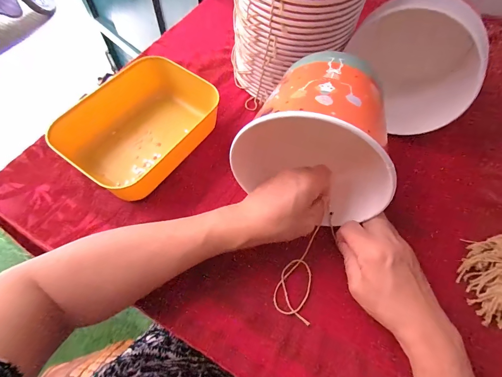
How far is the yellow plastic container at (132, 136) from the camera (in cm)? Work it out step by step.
Edges: (189, 70), (86, 177)
Actual size ≈ 19.6 cm
Size in the image = sqrt((189 - 86)^2 + (177 - 70)^2) = 149 px
Focal length ≈ 280 px
Distance from the camera = focal length * actual size / size in the image = 280 * 19.6 / 149 = 36.8 cm
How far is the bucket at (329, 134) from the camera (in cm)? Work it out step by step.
Edges: (323, 51), (323, 225)
Actual size ≈ 19.6 cm
Size in the image = 225 - 51 = 174 px
Distance from the camera = focal length * actual size / size in the image = 280 * 19.6 / 174 = 31.5 cm
